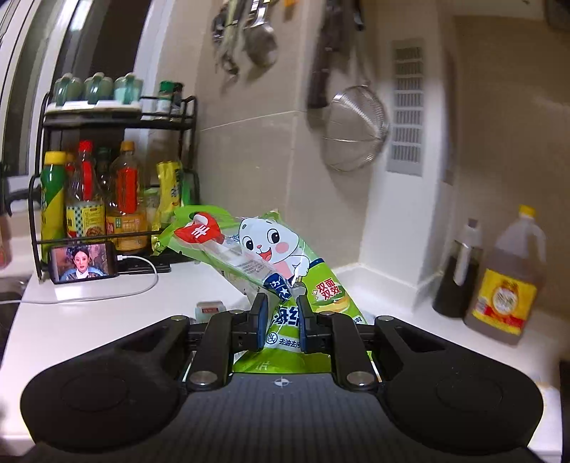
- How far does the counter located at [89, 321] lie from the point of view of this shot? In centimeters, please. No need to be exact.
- About 34 cm
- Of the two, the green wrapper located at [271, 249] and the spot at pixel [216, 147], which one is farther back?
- The spot at pixel [216, 147]
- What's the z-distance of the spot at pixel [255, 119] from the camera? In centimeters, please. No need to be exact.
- About 45 cm
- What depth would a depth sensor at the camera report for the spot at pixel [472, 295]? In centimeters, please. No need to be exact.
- About 42 cm
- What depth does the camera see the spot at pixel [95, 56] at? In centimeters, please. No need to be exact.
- About 53 cm
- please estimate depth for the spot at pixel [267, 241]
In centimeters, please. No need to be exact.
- About 17 cm
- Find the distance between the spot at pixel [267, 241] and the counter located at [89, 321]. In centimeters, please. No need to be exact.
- About 37 cm
